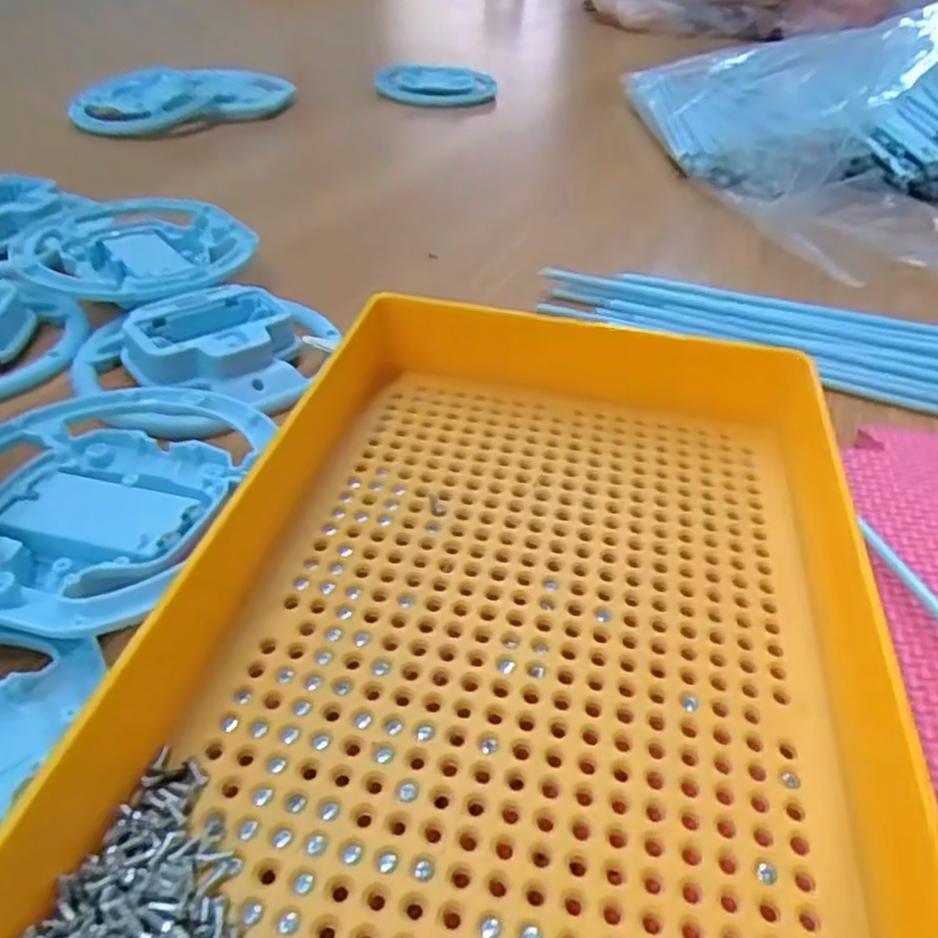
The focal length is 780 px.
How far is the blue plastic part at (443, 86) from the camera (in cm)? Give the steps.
Opposite edges: (374, 83), (497, 90)
Actual size ≈ 10.4 cm
Apparent size = √((497 − 374)² + (90 − 83)²) = 123 px
Distance from the camera = focal length × actual size / apparent size = 780 × 10.4 / 123 = 66.0 cm
